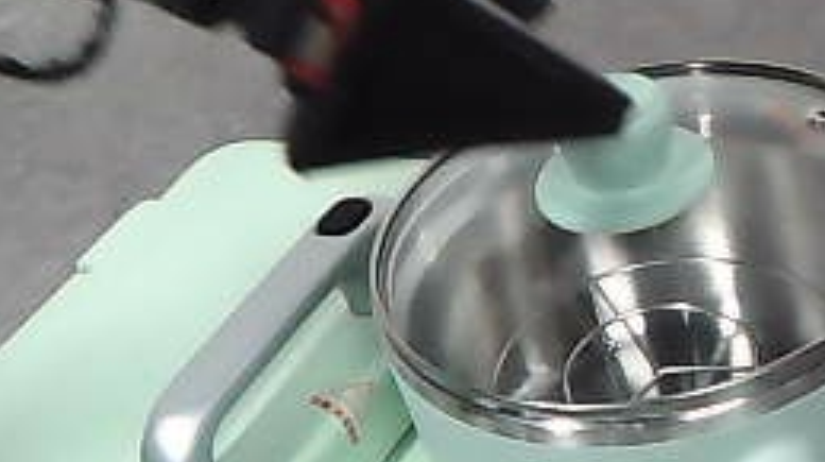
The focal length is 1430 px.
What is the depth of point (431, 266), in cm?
43.7
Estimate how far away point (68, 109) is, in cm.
90.2
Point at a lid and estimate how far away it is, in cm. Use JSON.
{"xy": [562, 301], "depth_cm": 44.0}
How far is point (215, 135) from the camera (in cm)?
82.1
